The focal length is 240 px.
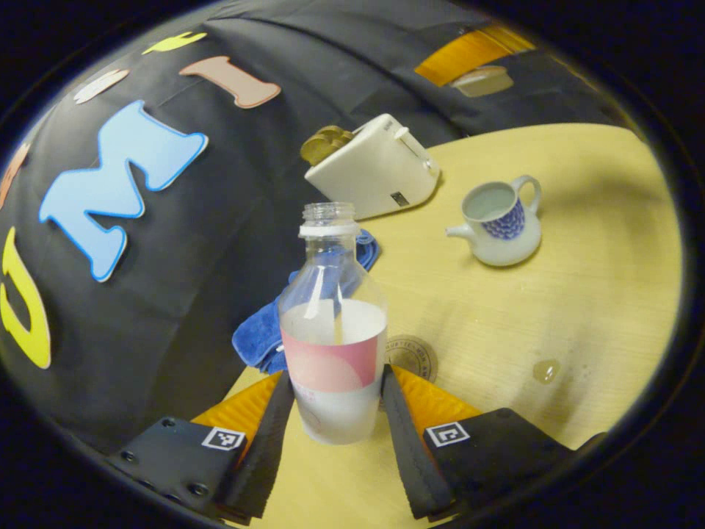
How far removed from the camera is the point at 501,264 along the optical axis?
20.3 cm

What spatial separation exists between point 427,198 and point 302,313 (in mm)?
366

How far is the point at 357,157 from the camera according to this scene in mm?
325

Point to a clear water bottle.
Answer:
(333, 344)

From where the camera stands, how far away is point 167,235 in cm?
31.7

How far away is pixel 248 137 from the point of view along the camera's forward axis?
38.4 centimetres

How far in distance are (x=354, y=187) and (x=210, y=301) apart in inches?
14.03

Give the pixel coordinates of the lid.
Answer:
(481, 80)

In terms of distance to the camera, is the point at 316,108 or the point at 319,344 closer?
the point at 319,344

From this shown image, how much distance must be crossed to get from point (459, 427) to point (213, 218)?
45.1cm

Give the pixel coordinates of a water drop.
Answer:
(545, 370)

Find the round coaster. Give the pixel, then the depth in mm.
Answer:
(414, 353), 230 mm

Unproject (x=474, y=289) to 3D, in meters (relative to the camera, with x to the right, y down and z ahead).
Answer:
(0.135, 0.030, 0.232)

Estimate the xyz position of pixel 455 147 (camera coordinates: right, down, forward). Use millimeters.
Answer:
(250, -314, 451)

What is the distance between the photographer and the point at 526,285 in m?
0.185

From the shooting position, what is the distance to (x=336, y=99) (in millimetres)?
462

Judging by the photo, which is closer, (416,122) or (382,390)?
(382,390)

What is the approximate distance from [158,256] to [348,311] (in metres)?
0.400

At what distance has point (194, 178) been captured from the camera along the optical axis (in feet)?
1.084

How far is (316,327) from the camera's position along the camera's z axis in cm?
10.3

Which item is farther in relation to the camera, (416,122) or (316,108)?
(416,122)
